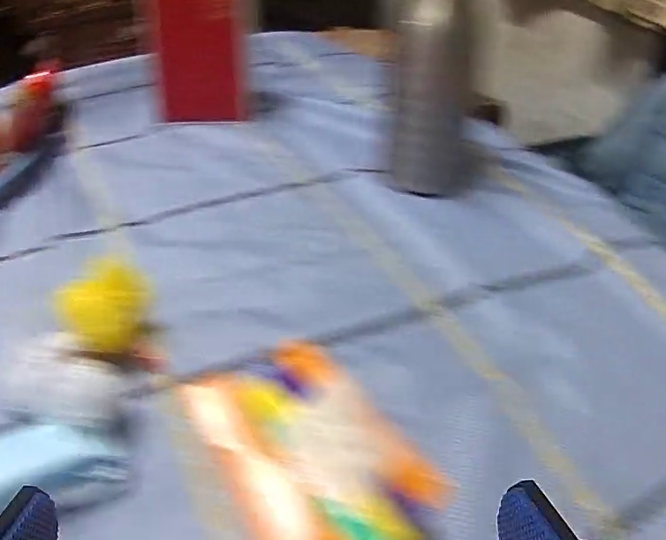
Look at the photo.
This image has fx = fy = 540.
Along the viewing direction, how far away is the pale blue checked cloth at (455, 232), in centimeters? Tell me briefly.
Approximately 38.4 cm.
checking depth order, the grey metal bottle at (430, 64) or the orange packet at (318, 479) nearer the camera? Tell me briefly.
The orange packet, it seems.
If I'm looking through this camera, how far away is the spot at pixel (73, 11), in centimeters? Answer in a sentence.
The camera is 50.1 cm from the spot at pixel (73, 11).
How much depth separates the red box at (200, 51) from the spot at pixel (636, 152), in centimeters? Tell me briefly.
About 46.3 cm.
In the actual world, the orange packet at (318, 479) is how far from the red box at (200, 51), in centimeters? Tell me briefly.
Straight line: 41.3 cm.
